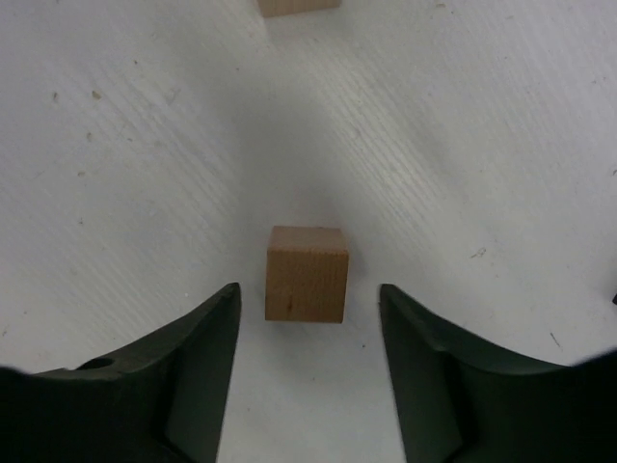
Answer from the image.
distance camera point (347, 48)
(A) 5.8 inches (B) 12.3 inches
A
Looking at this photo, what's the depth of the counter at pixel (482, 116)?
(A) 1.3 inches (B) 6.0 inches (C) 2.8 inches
B
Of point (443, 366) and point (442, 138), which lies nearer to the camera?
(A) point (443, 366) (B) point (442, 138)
A
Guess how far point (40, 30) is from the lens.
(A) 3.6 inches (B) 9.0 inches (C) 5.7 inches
C
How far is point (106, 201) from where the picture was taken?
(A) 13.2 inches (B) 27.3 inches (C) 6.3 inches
C
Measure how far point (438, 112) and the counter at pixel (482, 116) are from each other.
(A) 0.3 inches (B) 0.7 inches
B
